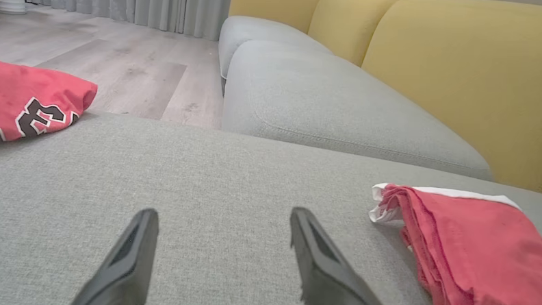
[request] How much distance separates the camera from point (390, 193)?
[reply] 29.8 centimetres.
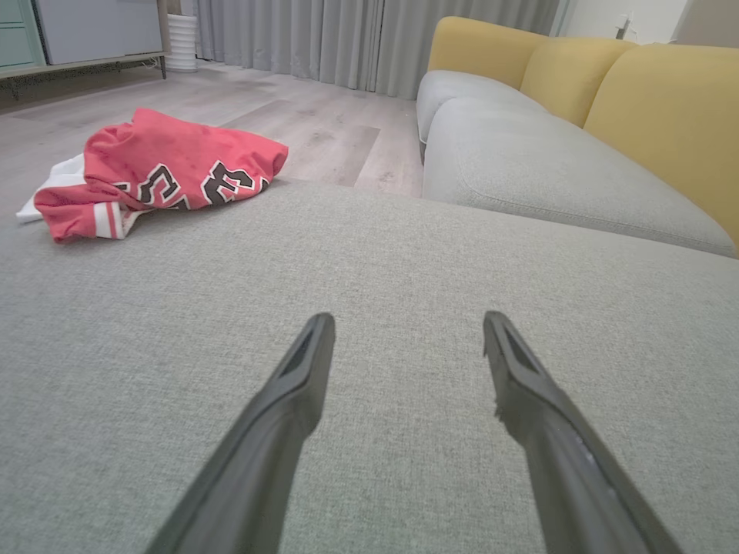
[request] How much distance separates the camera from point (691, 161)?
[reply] 83.8 centimetres.
